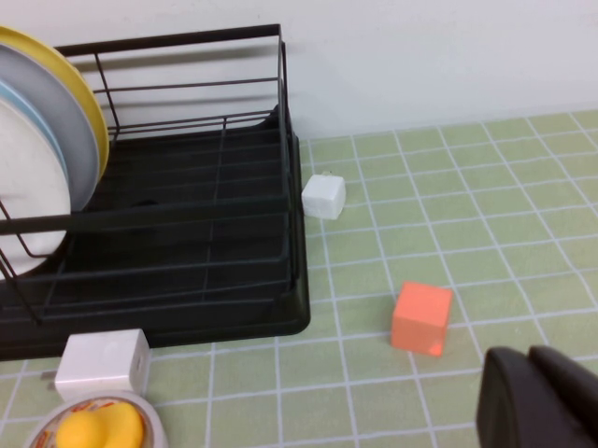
Tell me the width of the orange cube in the real world. In inches, please. Tell me briefly.
Somewhere near 1.5 in.

